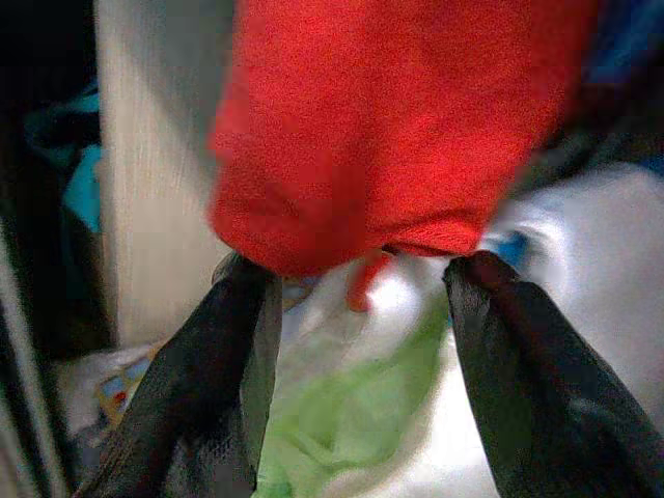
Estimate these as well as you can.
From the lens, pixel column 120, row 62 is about 35.5 centimeters away.
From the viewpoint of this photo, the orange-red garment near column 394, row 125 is 7.7 centimeters away.
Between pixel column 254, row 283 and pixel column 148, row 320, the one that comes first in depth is pixel column 254, row 283.
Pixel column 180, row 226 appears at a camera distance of 51.4 centimeters.
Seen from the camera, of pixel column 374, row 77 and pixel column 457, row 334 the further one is pixel column 457, row 334.
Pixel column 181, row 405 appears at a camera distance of 5.8 centimeters.
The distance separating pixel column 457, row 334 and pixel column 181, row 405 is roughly 5.9 centimeters.
